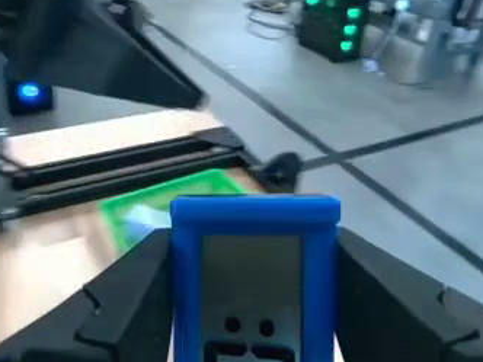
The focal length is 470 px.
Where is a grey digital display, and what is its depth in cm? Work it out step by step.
Pixel: (252, 263)
Edges: (201, 333), (299, 335)
Apparent size = √((299 − 201)² + (335 − 333)²) = 98 px
Actual size ≈ 2.0 cm
Depth = focal length × actual size / apparent size = 470 × 2.0 / 98 = 9.6 cm
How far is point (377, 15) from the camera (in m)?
3.503
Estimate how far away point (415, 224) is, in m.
1.952
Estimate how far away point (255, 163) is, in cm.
64.7
